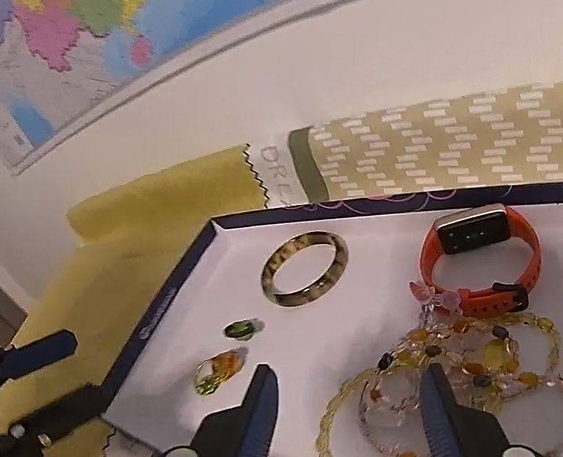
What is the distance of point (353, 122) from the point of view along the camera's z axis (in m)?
0.34

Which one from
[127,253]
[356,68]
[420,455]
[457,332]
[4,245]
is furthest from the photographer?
[4,245]

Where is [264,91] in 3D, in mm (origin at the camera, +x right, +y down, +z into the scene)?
(-17, -122, 378)

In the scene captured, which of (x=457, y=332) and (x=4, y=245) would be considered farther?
(x=4, y=245)

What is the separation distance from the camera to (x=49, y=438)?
16.3 centimetres

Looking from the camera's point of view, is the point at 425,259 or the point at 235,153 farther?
the point at 235,153

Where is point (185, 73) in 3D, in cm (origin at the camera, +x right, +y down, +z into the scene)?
(-9.7, -15.1, 40.0)

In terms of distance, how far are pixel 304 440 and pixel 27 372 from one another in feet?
0.60

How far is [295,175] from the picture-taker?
0.39 metres

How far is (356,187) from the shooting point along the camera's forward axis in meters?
0.36

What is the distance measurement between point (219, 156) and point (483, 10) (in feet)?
0.93

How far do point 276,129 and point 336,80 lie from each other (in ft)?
0.27

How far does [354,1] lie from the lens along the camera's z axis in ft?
0.94

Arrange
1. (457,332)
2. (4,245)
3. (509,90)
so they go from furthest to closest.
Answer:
(4,245), (509,90), (457,332)

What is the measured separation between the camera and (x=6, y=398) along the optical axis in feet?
1.33

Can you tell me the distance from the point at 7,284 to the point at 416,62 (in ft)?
5.00

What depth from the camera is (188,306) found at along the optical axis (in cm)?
33.0

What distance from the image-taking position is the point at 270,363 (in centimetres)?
24.9

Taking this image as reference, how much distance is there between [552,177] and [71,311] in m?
0.50

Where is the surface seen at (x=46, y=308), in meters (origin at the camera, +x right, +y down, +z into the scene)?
(-0.321, 0.098, 0.520)

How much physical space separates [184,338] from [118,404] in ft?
0.23

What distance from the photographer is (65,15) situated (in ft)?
1.32

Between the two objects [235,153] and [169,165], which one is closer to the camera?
[235,153]
